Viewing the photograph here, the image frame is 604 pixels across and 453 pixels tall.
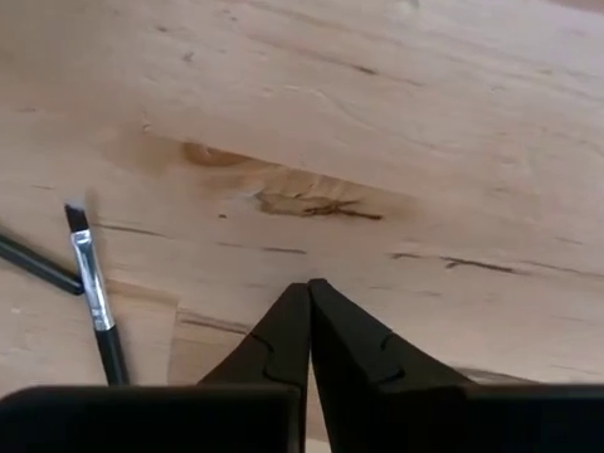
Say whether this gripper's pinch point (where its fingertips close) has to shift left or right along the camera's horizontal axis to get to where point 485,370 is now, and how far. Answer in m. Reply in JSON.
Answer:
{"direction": "right", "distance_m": 0.045}

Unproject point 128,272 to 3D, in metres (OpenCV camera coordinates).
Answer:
(-0.043, 0.012, 0.100)

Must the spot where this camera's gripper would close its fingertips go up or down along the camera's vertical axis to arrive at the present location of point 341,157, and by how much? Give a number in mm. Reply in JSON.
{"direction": "up", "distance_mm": 33}

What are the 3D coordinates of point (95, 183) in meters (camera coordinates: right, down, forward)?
(-0.047, -0.010, 0.090)

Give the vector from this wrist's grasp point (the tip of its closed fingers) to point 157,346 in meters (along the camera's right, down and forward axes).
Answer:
(-0.043, 0.014, 0.001)

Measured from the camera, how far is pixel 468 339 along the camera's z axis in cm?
10.6

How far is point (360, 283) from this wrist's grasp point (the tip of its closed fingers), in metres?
0.015

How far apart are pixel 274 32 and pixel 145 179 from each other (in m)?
0.042

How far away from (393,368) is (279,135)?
0.049 m

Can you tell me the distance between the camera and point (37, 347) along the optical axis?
0.113m

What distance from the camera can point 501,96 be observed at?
0.262 feet

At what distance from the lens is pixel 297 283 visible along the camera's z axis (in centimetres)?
10.1

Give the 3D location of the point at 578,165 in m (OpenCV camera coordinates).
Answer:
(0.056, -0.012, 0.086)

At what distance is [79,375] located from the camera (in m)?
0.118

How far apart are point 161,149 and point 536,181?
0.079 metres

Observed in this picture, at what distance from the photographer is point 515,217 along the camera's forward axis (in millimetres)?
91

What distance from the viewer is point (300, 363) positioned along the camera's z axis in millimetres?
64

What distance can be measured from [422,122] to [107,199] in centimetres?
7.1

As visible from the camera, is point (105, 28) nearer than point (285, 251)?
Yes

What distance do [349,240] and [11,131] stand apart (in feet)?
0.259

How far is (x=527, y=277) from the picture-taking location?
98 mm

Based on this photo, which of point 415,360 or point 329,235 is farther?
point 329,235

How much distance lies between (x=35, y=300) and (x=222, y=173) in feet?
0.212

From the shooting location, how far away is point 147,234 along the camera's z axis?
9.5 centimetres
